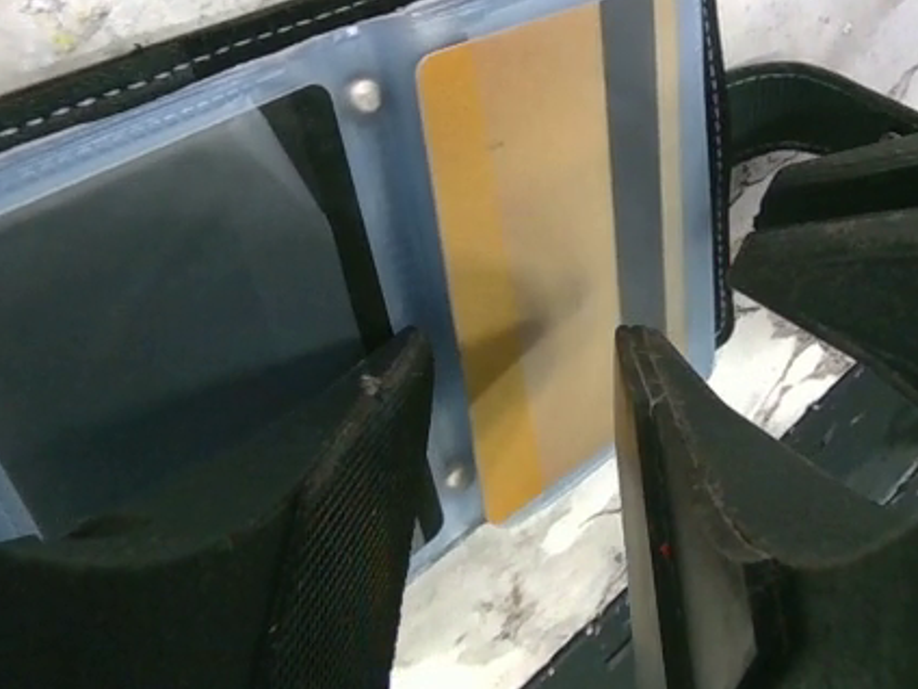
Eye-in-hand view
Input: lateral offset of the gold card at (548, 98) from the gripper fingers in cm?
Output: 0.5 centimetres right
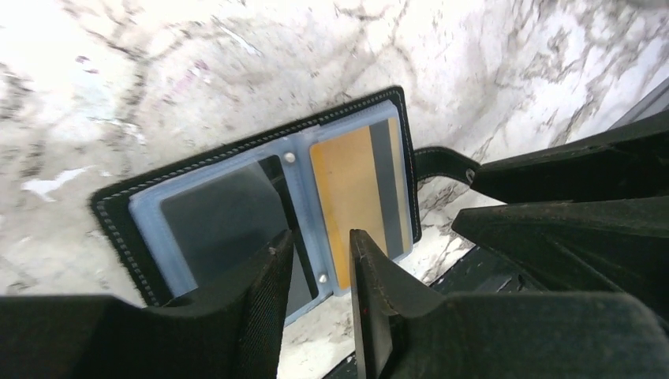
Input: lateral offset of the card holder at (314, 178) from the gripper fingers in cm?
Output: 0.4 centimetres left
